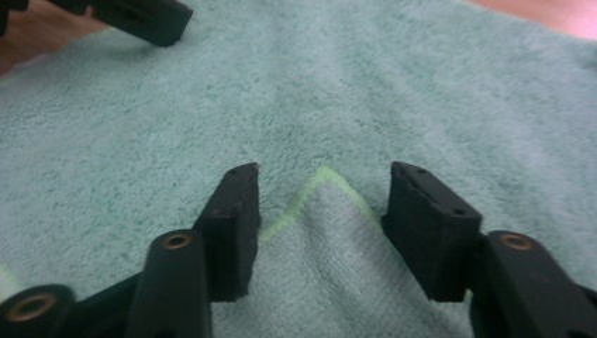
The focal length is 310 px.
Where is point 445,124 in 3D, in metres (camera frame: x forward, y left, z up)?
(0.119, -0.058, 0.017)

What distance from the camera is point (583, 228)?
89 mm

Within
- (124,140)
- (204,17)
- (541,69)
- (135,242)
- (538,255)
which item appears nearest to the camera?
(538,255)

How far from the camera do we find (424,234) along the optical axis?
74 millimetres

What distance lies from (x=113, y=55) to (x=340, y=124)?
13.2 centimetres

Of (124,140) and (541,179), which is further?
(124,140)

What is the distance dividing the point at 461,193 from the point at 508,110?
59mm

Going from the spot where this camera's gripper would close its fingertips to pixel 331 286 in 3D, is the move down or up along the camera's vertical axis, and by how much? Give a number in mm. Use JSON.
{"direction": "down", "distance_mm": 26}

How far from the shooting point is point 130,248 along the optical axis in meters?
0.093

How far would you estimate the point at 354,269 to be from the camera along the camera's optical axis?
0.085 metres

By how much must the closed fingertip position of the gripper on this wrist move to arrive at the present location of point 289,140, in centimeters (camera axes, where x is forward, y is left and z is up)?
(0.3, 1.2, 1.7)

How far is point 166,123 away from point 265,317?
0.294 ft

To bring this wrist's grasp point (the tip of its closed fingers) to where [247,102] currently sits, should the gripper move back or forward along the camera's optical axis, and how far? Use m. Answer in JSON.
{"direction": "forward", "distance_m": 0.023}

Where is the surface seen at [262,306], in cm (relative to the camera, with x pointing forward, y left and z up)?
(8.3, 1.0, -3.7)

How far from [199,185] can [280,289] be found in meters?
0.045

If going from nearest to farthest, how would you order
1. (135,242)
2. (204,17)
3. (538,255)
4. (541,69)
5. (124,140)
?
(538,255) < (135,242) < (124,140) < (541,69) < (204,17)

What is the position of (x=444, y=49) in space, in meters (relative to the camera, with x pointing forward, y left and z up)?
(0.154, -0.074, 0.060)

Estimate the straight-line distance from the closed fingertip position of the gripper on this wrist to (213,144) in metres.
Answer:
0.045

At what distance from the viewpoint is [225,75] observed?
150mm

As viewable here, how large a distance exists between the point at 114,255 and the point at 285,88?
0.303ft

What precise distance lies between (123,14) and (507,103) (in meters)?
0.179

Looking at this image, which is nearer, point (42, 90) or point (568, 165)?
point (568, 165)

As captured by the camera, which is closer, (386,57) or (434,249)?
(434,249)

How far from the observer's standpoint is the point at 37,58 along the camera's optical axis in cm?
17.0

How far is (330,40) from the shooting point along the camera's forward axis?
0.163 m

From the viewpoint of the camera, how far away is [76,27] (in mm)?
184

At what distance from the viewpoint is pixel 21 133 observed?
130 mm
